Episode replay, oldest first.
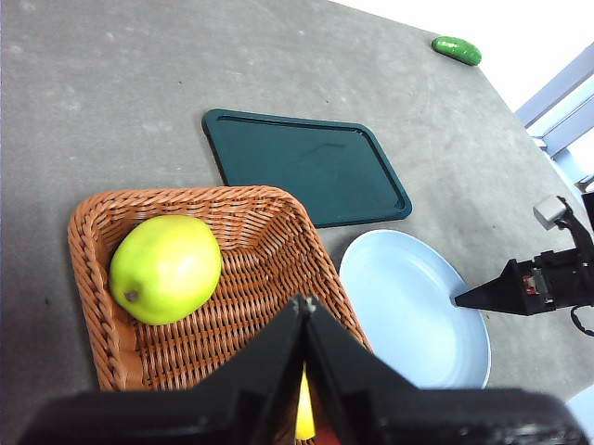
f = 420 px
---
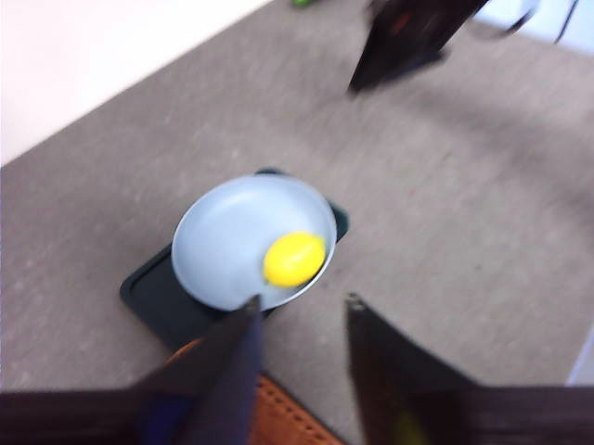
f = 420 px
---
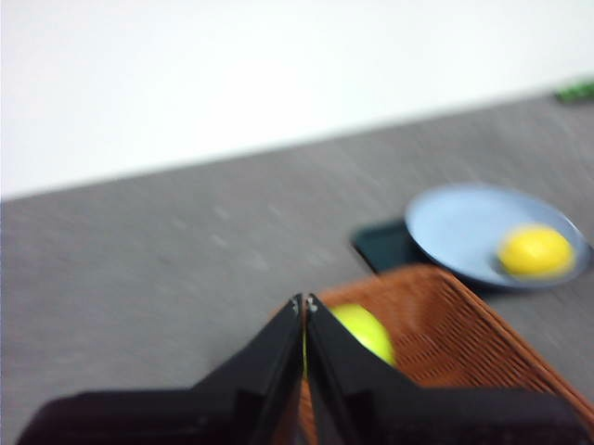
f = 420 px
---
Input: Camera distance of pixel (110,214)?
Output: Around 653 mm.
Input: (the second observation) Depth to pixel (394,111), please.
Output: Around 700 mm.
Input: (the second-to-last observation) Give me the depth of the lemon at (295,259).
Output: Around 475 mm.
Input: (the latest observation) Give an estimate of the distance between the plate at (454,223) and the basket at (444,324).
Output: Around 209 mm.
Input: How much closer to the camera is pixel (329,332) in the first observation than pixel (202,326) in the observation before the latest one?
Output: 387 mm.
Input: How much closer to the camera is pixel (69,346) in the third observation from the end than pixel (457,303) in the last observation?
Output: 106 mm.
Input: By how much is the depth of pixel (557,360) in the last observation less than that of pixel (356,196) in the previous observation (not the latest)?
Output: 193 mm.
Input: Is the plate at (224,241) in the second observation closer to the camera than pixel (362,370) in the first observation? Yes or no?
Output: No.
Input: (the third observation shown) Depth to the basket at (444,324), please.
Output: Around 416 mm.
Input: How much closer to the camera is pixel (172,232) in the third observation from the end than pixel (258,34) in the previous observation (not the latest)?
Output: 583 mm.
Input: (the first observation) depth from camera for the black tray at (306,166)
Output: Around 525 mm.
